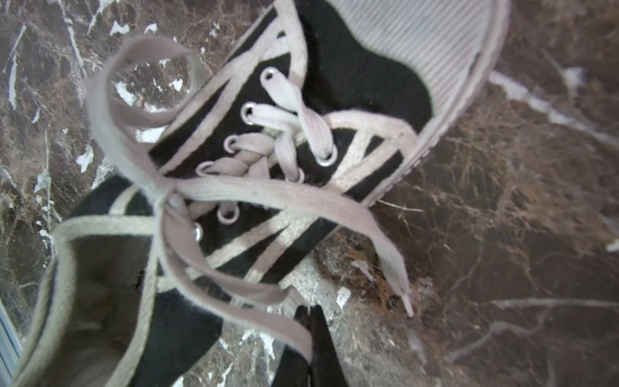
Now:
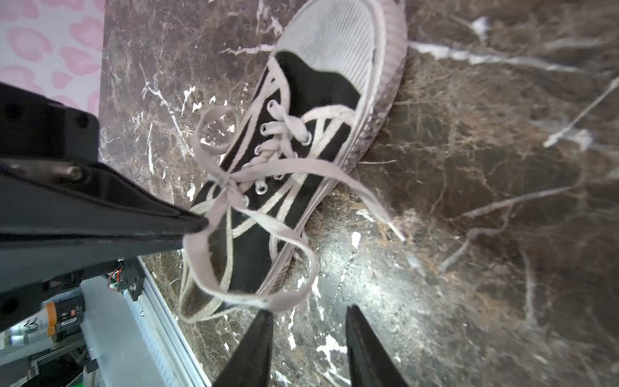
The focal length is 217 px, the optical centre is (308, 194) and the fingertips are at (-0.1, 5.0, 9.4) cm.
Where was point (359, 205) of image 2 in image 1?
[357, 254]
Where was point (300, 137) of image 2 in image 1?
[320, 150]
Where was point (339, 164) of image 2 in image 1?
[366, 207]
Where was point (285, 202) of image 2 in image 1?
[268, 250]
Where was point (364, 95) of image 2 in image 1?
[438, 118]
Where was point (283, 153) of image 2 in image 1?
[279, 165]
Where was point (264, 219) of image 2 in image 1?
[228, 282]
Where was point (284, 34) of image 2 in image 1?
out of view
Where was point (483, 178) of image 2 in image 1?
[526, 265]
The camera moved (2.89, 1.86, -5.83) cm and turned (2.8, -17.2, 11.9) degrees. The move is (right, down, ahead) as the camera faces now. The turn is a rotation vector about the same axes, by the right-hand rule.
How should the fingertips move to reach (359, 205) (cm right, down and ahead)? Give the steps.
Same point in image 1: (357, 254)
Lens distortion: small
Corrected for the turn = (357, 254) rotated by (-2.8, 17.2, -11.9) degrees = (449, 254)
Disparity in x = 449 − 359 = 90 px
Pixels from centre = 449 − 308 = 141 px
Depth = (focal length × move right − pixels from centre × move ahead) ÷ disparity = (217 × 2.89 − 141 × (-5.83)) ÷ 90 = (627.13 − (-822.03)) ÷ 90 = 1449.16 ÷ 90 = 16.1 cm
Right of the camera = (x − centre x) × depth ÷ focal length = (359 − 308) × 16.1 ÷ 217 = 3.8 cm
Down from the camera = (y − centre y) × depth ÷ focal length = (205 − 194) × 16.1 ÷ 217 = 0.8 cm
From the fingertips = (right, down, depth) − fingertips = (3.8, 0.8, 16.1) − (-0.1, 5.0, 9.4) = (3.9, -4.2, 6.7) cm
If I closed now, would that point be between the fingertips? no
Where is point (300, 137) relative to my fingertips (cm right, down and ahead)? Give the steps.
Same point in image 1: (320, 150)
Lens distortion: small
Corrected for the turn = (320, 150) rotated by (-2.8, 17.2, -11.9) degrees = (379, 150)
Disparity in x = 379 − 300 = 79 px
Pixels from centre = 379 − 308 = 71 px
Depth = (focal length × move right − pixels from centre × move ahead) ÷ disparity = (217 × 2.89 − 71 × (-5.83)) ÷ 79 = (627.13 − (-413.93)) ÷ 79 = 1041.06 ÷ 79 = 13.2 cm
Right of the camera ≈ -0.5 cm
Down from the camera ≈ -3.3 cm
From the fingertips = (right, down, depth) − fingertips = (-0.5, -3.3, 13.2) − (-0.1, 5.0, 9.4) = (-0.4, -8.3, 3.8) cm
If I closed now, would that point be between the fingertips? no
